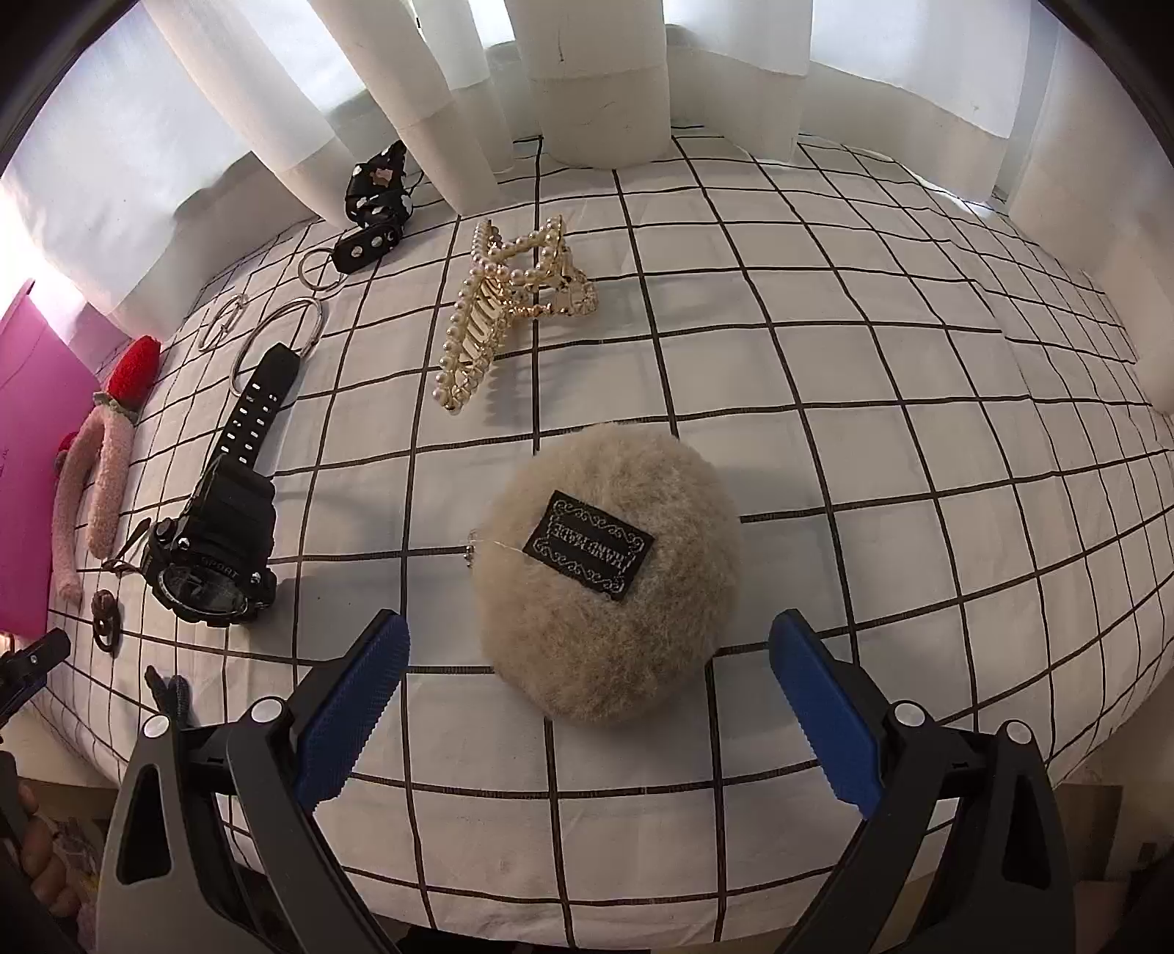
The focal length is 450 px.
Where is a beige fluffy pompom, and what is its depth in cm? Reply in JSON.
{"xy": [608, 587], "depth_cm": 9.4}
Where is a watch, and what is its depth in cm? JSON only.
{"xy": [219, 529], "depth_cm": 11.0}
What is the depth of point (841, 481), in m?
0.136
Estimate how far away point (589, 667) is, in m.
0.092
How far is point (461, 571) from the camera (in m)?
0.141
